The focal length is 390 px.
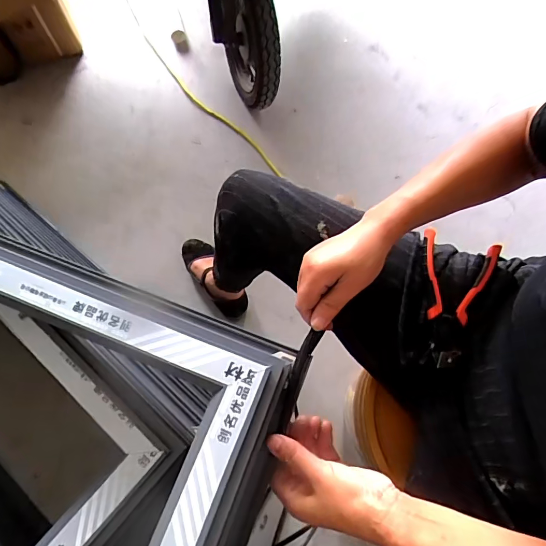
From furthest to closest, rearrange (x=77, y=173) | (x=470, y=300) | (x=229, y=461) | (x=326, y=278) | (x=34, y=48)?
(x=34, y=48) → (x=77, y=173) → (x=470, y=300) → (x=326, y=278) → (x=229, y=461)

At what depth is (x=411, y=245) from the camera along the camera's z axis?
0.493 m

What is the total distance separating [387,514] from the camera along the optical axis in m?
0.323

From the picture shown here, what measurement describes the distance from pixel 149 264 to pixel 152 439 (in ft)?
2.239

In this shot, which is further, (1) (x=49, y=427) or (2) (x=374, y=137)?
(2) (x=374, y=137)

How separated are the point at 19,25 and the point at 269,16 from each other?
29.79 inches

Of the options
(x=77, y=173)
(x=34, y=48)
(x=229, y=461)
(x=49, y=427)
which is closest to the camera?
(x=229, y=461)

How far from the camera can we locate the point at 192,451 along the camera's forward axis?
0.317 m

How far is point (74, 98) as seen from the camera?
1.229 metres

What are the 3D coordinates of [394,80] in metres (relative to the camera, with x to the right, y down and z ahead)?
(0.375, -0.592, 1.200)

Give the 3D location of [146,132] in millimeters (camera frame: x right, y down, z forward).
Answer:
(-369, -408, 1137)

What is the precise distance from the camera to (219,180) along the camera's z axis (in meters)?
1.218

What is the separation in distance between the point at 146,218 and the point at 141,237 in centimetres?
5.1

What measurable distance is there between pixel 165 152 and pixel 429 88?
0.825m

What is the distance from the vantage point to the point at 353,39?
118.7 centimetres

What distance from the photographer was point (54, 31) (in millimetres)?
1180

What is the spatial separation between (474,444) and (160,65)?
1.370m

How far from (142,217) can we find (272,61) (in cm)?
50.5

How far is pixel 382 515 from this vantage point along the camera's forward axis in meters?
0.321

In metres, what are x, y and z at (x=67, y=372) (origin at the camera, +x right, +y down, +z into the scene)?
(-0.218, 0.106, 0.414)

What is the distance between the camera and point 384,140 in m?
1.132

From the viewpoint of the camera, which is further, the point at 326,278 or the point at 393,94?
the point at 393,94

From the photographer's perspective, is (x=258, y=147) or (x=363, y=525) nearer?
(x=363, y=525)
